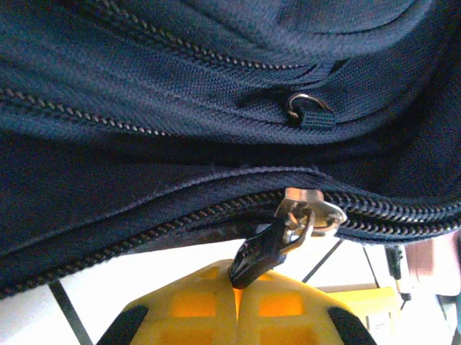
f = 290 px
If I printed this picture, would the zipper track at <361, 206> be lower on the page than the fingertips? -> No.
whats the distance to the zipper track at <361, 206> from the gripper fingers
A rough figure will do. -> 0.05m.
